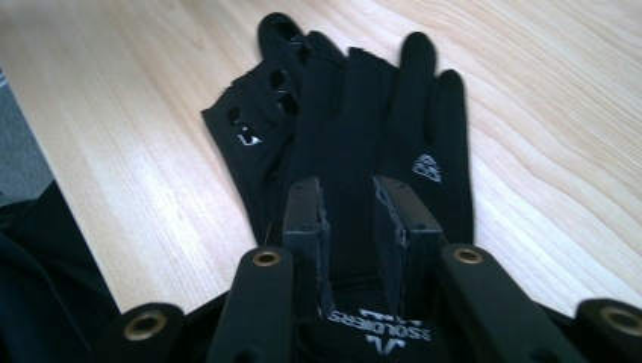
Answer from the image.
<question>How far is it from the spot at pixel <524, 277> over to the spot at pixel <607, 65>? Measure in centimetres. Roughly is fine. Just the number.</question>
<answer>15</answer>
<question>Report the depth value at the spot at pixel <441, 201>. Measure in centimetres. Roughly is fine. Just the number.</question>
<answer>17</answer>
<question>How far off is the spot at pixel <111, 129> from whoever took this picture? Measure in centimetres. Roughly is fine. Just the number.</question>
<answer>21</answer>
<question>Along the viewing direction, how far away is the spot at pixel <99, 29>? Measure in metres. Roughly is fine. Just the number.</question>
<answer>0.24</answer>
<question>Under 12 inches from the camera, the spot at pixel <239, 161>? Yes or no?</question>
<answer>Yes.</answer>
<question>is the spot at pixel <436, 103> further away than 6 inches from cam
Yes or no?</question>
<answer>Yes.</answer>
